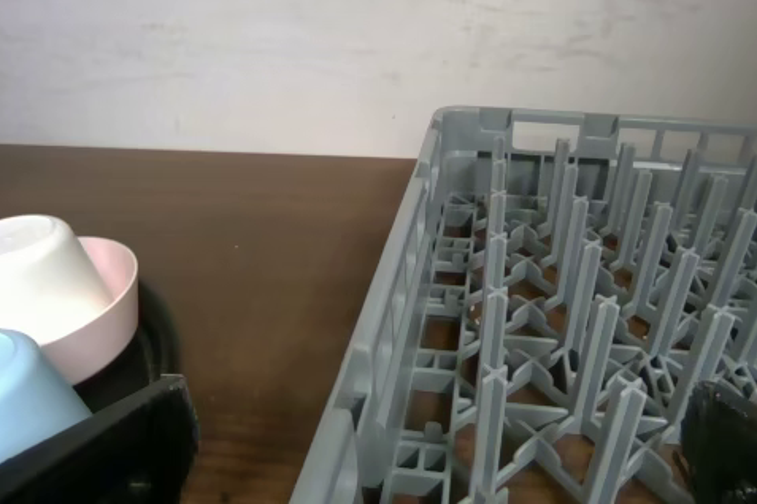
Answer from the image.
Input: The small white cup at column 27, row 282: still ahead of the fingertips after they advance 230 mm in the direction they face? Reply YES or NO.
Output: NO
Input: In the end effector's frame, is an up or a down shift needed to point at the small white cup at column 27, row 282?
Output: down
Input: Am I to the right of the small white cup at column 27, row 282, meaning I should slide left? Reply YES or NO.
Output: YES
